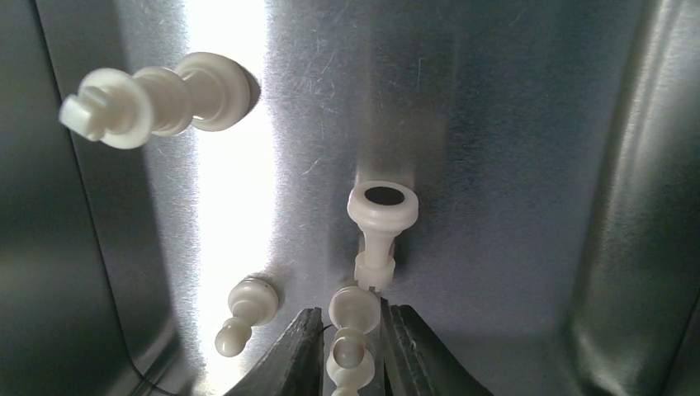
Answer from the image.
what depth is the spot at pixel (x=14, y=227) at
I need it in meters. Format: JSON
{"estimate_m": 0.090}
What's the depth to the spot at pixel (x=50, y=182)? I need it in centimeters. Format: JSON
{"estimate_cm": 9.8}
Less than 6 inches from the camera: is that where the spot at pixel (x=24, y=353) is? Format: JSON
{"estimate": true}
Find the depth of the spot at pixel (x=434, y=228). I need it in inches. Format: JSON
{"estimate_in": 4.0}
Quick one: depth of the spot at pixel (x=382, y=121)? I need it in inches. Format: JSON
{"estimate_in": 3.6}
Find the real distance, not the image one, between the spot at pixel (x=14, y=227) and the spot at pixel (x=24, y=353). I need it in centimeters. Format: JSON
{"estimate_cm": 3.4}
